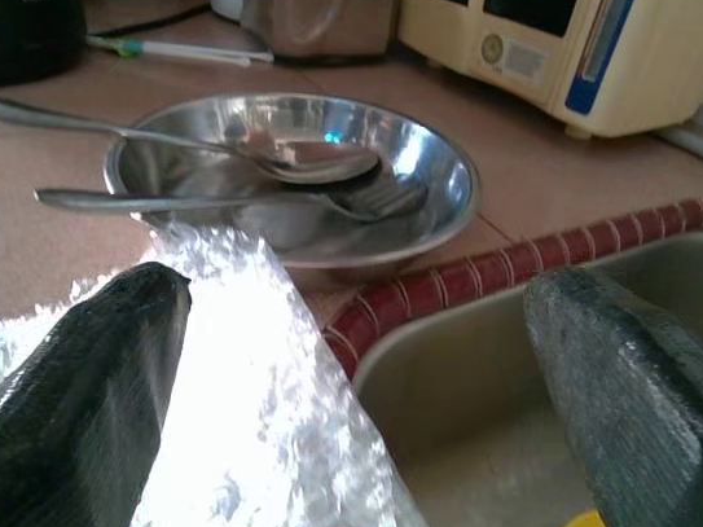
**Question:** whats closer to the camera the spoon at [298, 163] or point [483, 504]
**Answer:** The spoon at [298, 163]

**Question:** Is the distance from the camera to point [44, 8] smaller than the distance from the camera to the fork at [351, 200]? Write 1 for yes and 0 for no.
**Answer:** 0

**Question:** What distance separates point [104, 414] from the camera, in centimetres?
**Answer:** 6.3 cm

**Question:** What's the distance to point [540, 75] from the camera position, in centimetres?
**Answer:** 33.4 cm

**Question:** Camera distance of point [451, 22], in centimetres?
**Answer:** 38.8 cm

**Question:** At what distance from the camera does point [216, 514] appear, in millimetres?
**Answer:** 102 mm

